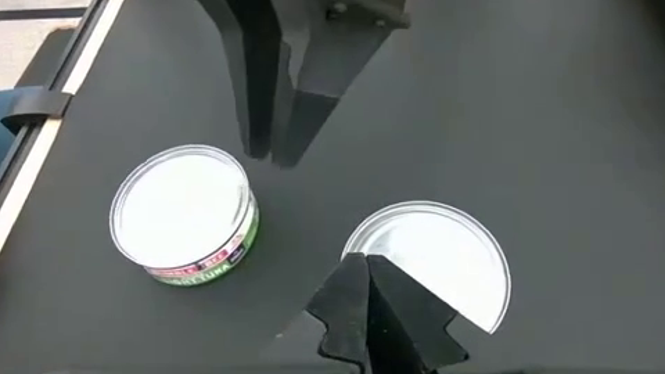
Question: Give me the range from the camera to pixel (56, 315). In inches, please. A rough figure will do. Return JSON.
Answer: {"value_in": 11}

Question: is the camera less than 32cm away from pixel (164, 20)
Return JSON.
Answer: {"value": false}

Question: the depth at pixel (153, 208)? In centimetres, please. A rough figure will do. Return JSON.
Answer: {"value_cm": 27}

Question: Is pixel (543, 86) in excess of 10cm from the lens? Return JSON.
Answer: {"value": true}

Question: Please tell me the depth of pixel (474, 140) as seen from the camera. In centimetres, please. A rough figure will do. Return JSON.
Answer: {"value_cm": 31}

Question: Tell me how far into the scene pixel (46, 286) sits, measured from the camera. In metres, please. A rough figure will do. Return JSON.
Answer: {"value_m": 0.28}

